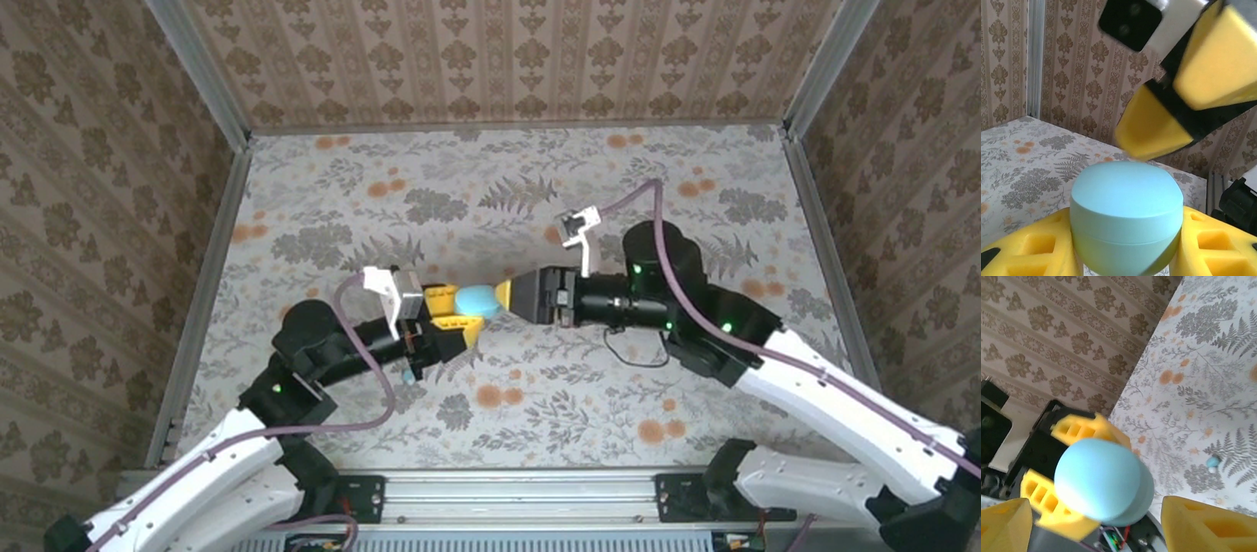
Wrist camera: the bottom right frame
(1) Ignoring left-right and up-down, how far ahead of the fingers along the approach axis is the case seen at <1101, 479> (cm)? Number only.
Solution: 2.3
